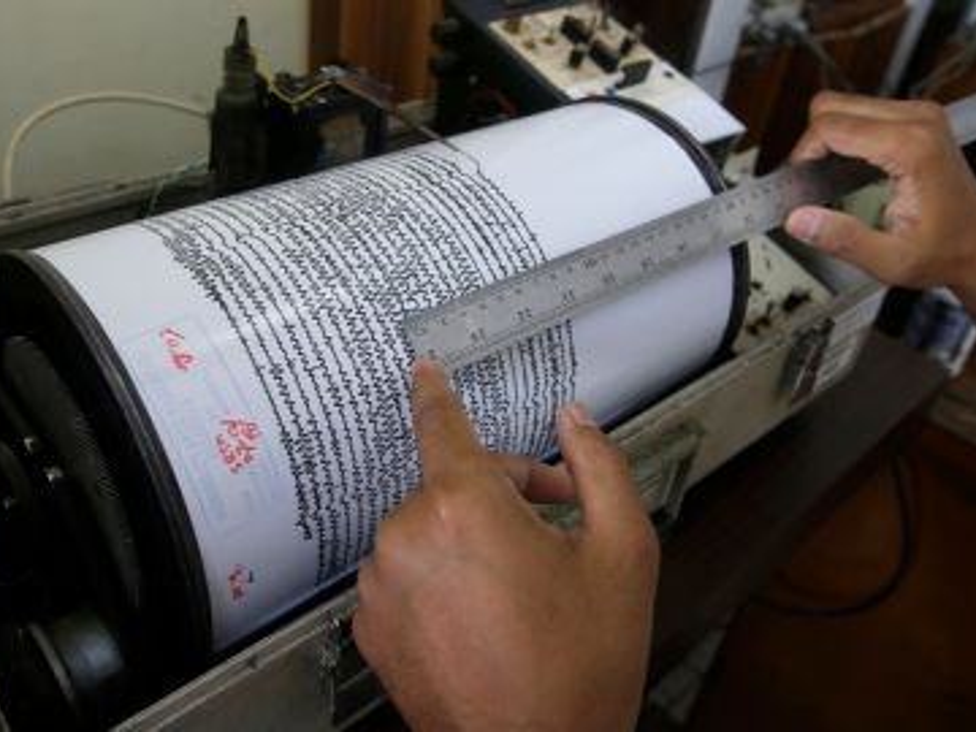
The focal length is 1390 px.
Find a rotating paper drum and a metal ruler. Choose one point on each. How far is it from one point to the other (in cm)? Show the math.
Rotating paper drum: pixel (323, 348), depth ≈ 49.7 cm
Metal ruler: pixel (698, 231), depth ≈ 57.3 cm
Gap in the image plane ≈ 15.1 cm
Depth gap = 57.3 - 49.7 = 7.6 cm
Straight-line distance = sqrt(gap in the image plane^2 + depth gap^2) = sqrt(15.1^2 + 7.6^2) = 16.9 cm
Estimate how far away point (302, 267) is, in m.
0.508
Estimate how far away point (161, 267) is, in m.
0.497
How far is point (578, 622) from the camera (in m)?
0.450
